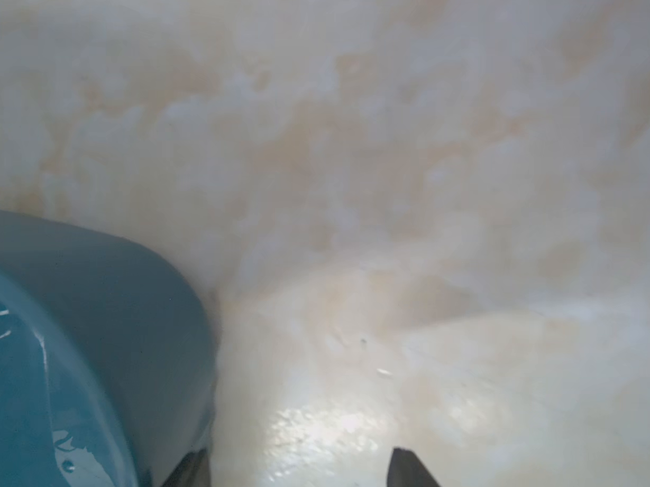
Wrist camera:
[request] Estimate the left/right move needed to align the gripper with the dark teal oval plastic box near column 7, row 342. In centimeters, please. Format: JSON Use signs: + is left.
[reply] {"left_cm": 12.7}
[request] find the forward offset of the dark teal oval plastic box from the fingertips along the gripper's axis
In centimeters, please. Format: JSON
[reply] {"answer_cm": 5.7}
